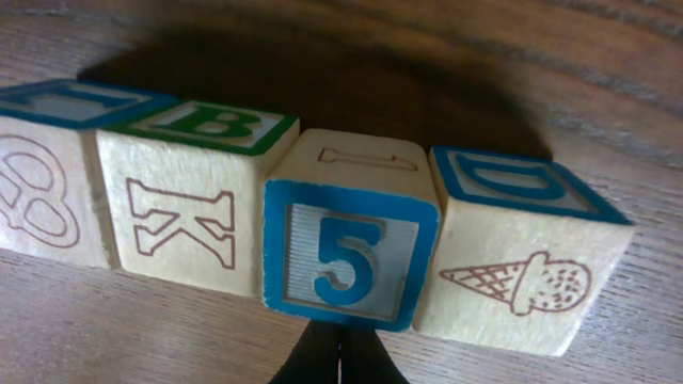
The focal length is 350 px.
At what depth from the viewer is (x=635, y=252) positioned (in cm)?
8.7

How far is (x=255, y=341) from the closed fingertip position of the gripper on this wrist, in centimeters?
4.1

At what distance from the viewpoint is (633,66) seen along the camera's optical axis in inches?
2.75

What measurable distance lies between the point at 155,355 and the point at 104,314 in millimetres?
24

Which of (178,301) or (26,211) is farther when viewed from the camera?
(178,301)

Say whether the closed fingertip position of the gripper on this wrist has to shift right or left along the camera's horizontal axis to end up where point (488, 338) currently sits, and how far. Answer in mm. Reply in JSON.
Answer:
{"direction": "right", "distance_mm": 29}

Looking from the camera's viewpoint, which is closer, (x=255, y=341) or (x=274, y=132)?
(x=274, y=132)

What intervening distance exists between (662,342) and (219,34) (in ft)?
0.471

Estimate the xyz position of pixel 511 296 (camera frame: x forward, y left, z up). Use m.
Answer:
(0.061, -0.031, -0.019)

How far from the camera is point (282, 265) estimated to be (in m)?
0.063

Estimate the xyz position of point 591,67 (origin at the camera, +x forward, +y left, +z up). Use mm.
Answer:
(71, -52, 25)

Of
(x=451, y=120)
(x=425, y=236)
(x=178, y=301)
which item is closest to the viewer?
(x=425, y=236)

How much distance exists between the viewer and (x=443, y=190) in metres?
0.061

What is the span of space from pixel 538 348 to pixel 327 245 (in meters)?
0.045

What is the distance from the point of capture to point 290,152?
68 millimetres

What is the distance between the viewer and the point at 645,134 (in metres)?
0.075

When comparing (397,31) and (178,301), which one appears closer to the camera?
(397,31)

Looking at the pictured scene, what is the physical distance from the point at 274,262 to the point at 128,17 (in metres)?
0.066

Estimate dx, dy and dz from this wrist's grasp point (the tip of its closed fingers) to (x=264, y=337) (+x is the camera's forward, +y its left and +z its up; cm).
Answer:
(2.3, 2.5, -1.5)

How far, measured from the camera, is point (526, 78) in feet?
0.240

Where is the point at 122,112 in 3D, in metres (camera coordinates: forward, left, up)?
(0.068, 0.043, 0.016)

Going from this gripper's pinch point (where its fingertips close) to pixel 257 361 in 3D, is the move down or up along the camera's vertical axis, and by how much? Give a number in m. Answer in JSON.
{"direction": "down", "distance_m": 0.026}

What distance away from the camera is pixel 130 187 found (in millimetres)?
61

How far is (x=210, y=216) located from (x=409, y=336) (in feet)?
0.253

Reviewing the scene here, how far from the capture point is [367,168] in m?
0.065

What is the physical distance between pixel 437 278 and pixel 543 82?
0.158 ft

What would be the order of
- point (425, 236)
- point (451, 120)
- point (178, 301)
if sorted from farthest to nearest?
point (178, 301) → point (451, 120) → point (425, 236)
